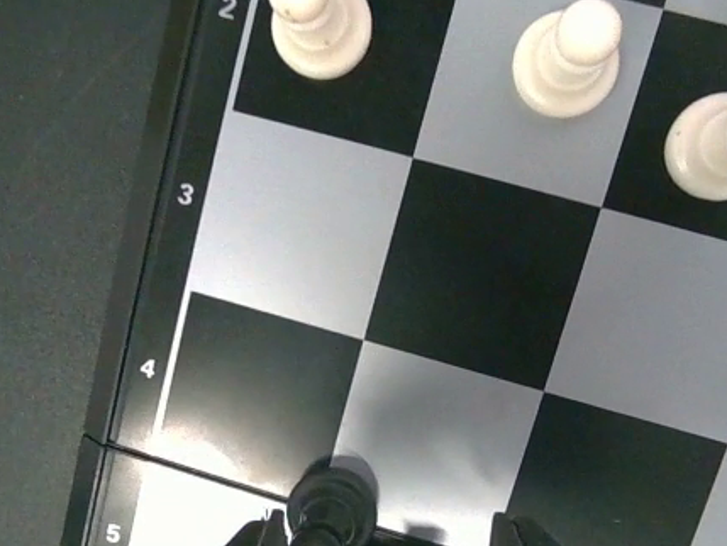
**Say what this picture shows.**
A close view from above of part of a chessboard with three white pieces near the top and a black piece at the bottom, by the gripper.

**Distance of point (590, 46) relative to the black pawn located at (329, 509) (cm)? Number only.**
7.9

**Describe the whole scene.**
A chessboard with black and light grey squares lies at an angle on a dark grey surface, with the white numbers 2 to 5 visible along its black border. Three white chess pieces stand near the top and right, one of them cut off by the right edge. At the bottom, a black piece is near the dark tips of the gripper, and light glares off the board around the seam there.

